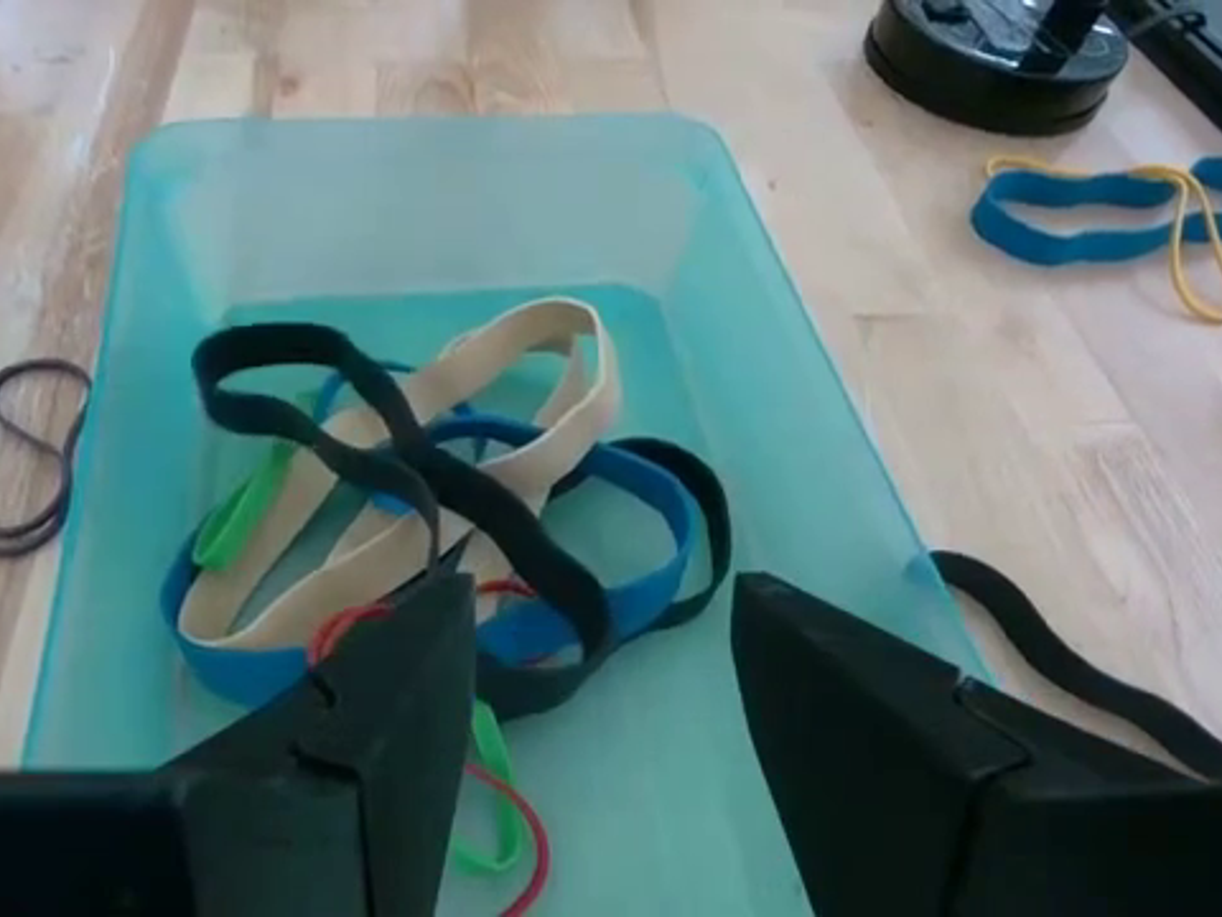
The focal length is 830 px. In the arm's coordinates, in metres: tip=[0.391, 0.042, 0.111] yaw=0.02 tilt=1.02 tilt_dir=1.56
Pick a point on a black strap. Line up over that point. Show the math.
Black strap: at (971, 576)
Spot straight below the gripper: (539, 831)
Offset right in the picture ≈ 0.134 m
Offset up in the picture ≈ 0.076 m
Picture right, in the arm's axes = (cos(yaw), sin(yaw)) = (cos(0.02), sin(0.02)) = (1.000, 0.020)
Picture up, in the arm's axes = (-sin(yaw), cos(yaw)) = (-0.020, 1.000)
Move = offset right × picture right + offset up × picture up = 0.134 × (1.000, 0.020) + 0.076 × (-0.020, 1.000) = (0.132, 0.079) m
New position = tip + move = (0.391, 0.042) + (0.132, 0.079) = (0.523, 0.121) m
Length of the move = √(0.132² + 0.079²) = 0.154 m
Lined up before the move (within 0.02 m)? 0.154 ≥ 0.02, so no
